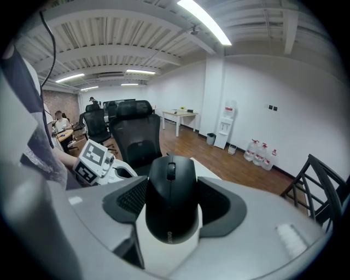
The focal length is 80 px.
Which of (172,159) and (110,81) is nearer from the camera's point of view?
(172,159)

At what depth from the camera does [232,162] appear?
5.249ft

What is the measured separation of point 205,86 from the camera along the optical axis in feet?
6.96

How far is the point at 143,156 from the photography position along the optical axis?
884mm

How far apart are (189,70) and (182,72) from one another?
16.82 inches

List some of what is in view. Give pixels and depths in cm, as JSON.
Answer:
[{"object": "black mouse", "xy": [171, 196], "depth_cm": 7.9}]

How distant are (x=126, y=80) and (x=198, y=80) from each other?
546.3 cm

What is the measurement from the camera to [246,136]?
1732mm

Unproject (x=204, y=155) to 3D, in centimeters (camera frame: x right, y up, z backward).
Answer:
(72.5, -41.9, -190.0)

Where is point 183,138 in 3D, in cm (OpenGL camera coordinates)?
(29.0, -1.4, -270.3)

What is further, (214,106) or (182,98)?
(182,98)

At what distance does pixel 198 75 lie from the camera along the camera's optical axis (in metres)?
2.40

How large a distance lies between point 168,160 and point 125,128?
0.80 m

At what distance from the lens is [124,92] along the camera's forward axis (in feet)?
16.59

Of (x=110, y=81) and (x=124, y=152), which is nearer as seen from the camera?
(x=124, y=152)

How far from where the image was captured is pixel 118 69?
2.84 m

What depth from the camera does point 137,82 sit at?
5.33m

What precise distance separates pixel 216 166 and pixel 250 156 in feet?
3.19
